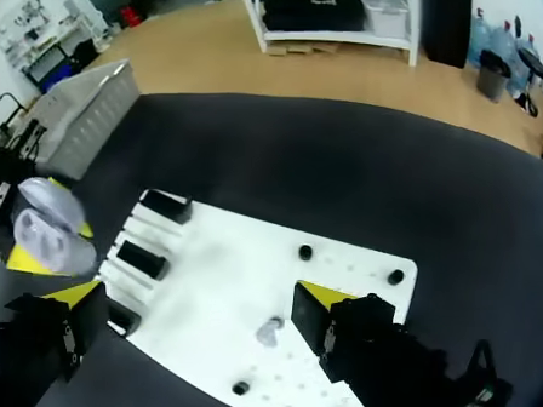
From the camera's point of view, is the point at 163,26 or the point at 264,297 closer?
the point at 264,297

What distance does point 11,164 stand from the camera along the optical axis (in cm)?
11.7

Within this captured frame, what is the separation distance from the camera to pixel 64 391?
0.163 meters

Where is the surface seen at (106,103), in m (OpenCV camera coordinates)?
(-0.271, -0.173, 0.344)

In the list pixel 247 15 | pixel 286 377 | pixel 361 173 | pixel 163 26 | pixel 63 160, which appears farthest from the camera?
pixel 163 26

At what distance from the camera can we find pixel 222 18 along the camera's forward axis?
7.806 feet

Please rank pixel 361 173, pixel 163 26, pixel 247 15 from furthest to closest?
pixel 163 26 > pixel 247 15 > pixel 361 173

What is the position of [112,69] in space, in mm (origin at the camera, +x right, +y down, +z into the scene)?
(-301, -272, 386)

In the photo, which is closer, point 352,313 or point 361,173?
point 352,313

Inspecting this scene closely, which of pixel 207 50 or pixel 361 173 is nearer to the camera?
pixel 361 173

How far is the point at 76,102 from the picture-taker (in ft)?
1.587

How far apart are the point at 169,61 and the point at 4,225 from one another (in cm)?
251.5

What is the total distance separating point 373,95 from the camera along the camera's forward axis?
1359mm

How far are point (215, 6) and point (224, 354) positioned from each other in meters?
3.837

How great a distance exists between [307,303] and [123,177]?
1.025 feet

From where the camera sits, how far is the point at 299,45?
167.6cm

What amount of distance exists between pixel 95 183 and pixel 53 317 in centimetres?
34.0

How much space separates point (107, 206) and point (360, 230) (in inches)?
11.92

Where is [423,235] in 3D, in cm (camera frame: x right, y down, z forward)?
(14.3, 2.9, 20.6)

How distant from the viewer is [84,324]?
0.217 feet

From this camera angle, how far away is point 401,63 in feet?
4.814

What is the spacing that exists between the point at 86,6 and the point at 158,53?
271.0 cm

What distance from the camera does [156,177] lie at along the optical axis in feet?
0.972
